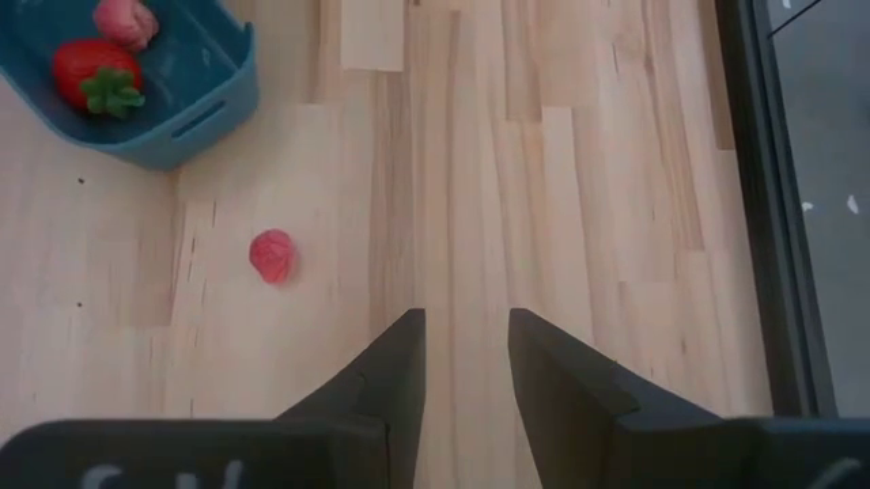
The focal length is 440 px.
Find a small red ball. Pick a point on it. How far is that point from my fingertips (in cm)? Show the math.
Where the fingertips would meet: pixel (474, 323), depth ≈ 10.9 cm
Small red ball: pixel (269, 253), depth ≈ 24.1 cm
Ahead = object depth - fingertip depth = 24.1 - 10.9 = 13.2 cm
Right of the fingertips ≈ -10.0 cm
Down from the fingertips ≈ -1.6 cm
Total distance = √(ahead² + right² + down²) = √(13.2² + (-10.0)² + (-1.6)²) = 16.6 cm
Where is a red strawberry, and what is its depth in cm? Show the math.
Location: (95, 68)
Opposite edges: (98, 40), (98, 113)
Apparent size = 113 - 40 = 73 px
True size ≈ 3.9 cm
Distance = focal length × true size / apparent size = 440 × 3.9 / 73 = 23.5 cm
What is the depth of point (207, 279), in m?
0.253
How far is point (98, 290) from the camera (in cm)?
24.2
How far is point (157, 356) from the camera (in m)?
0.242
